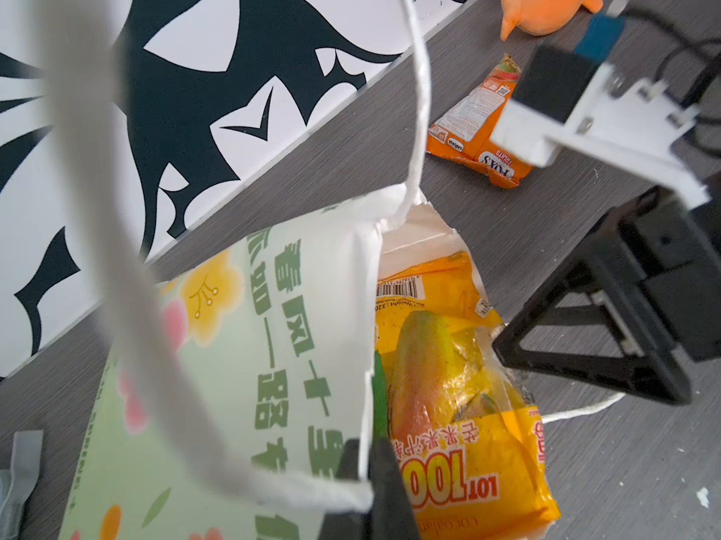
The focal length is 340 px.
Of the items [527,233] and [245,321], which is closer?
[245,321]

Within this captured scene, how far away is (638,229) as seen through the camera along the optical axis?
120 mm

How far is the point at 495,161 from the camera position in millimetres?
358

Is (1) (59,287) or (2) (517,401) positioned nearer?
(2) (517,401)

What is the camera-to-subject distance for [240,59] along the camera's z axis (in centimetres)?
39.8

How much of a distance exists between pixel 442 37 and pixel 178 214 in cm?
45.2

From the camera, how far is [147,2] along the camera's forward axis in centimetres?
32.1

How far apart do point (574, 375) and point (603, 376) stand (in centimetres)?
1.2

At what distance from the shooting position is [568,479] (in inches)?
9.87

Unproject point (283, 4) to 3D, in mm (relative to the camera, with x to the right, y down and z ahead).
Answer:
(-90, -292, 394)

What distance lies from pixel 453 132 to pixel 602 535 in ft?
1.183

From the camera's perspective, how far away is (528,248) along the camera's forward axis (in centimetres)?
33.5

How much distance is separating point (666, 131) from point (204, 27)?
413mm

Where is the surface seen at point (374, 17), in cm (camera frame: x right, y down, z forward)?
(2.0, -33.3, 47.3)

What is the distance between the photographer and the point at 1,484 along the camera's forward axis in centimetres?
31.6

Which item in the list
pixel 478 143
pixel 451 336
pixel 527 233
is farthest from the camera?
pixel 478 143

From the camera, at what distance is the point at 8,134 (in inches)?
12.35

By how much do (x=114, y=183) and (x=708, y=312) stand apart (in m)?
0.500

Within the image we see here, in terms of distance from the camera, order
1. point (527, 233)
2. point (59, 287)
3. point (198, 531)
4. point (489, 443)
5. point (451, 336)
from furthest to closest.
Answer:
point (59, 287), point (527, 233), point (451, 336), point (489, 443), point (198, 531)

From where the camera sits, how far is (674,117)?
137mm

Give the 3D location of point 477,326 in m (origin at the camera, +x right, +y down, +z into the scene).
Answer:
(0.078, 0.034, 0.221)

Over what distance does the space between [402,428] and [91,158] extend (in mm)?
412

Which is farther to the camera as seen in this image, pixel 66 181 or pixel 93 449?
pixel 66 181
